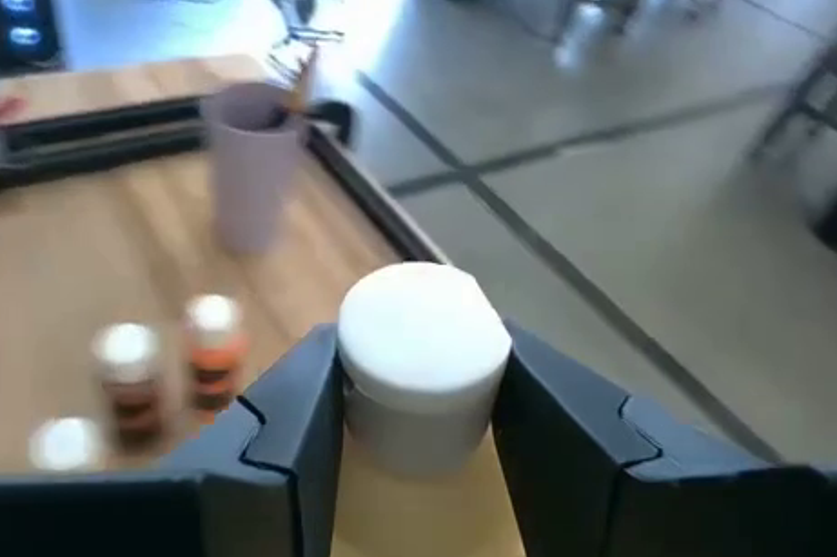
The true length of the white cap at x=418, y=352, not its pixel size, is 0.03 m.
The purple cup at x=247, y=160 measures 0.07 m across.
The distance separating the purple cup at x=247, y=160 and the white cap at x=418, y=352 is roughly 0.38 m.
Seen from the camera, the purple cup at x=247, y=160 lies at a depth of 0.44 m.
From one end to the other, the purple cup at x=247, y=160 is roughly 0.14 m.
